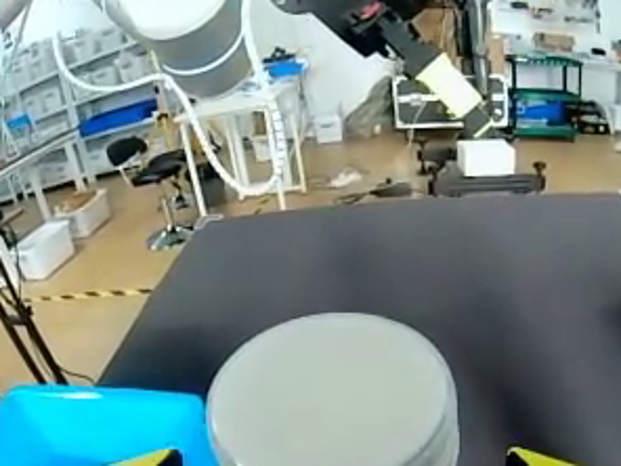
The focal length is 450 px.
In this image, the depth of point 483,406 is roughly 281 millimetres.
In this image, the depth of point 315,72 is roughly 3975 millimetres.
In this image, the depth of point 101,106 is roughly 4174 millimetres.
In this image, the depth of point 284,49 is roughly 3620 millimetres.
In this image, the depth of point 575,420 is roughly 248 millimetres.
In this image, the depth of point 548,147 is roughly 3224 millimetres.
